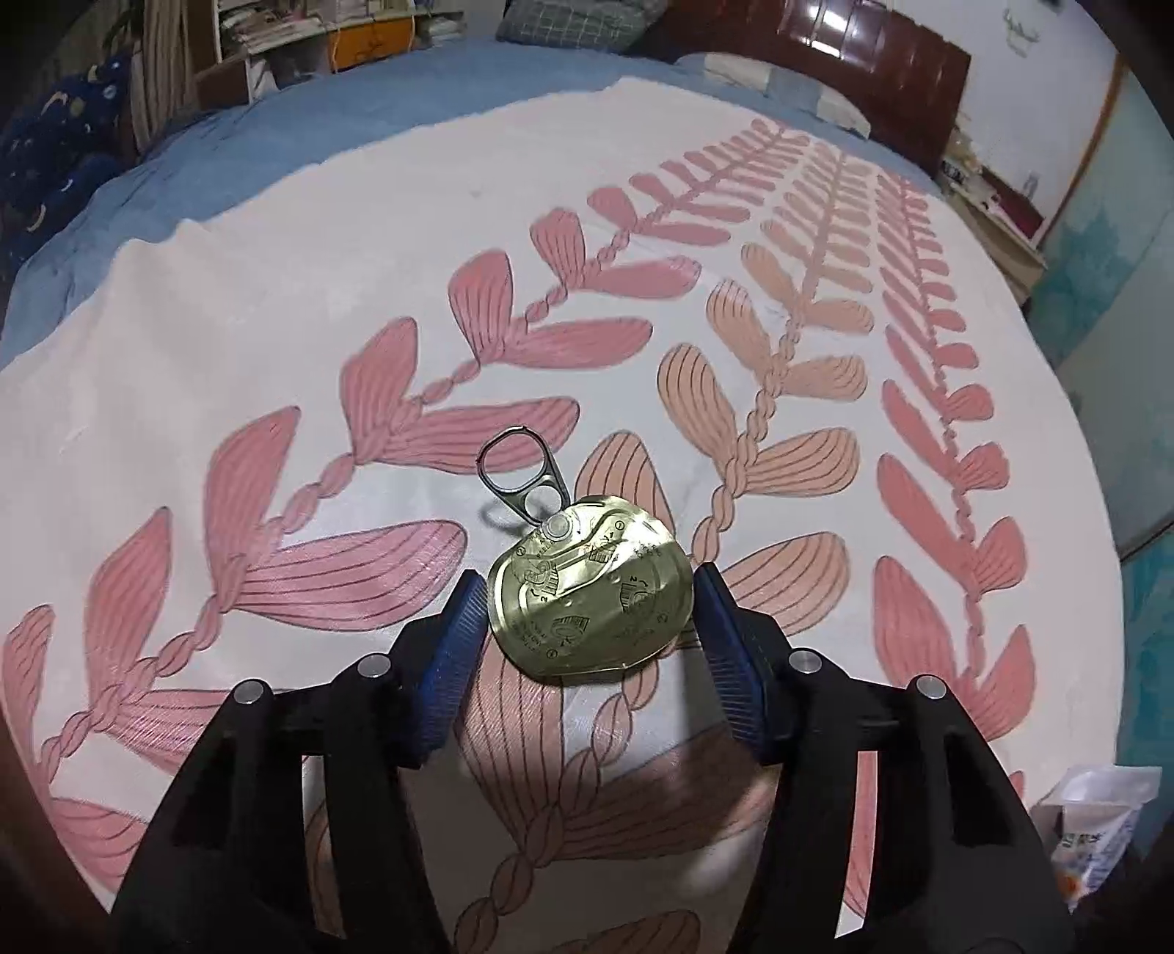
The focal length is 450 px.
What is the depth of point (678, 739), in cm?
10.0
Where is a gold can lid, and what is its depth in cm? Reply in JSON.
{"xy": [591, 591], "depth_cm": 11.3}
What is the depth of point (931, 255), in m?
0.39
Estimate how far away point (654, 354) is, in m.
0.20
